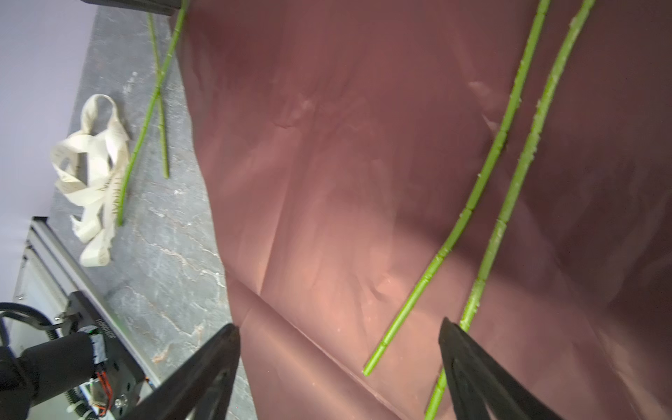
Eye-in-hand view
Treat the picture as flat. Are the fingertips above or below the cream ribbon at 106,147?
Below.
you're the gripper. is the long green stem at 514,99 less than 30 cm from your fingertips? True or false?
True.
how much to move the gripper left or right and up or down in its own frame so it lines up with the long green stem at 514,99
11.5 cm right and 7.5 cm up.
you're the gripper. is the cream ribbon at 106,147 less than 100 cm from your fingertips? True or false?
True.
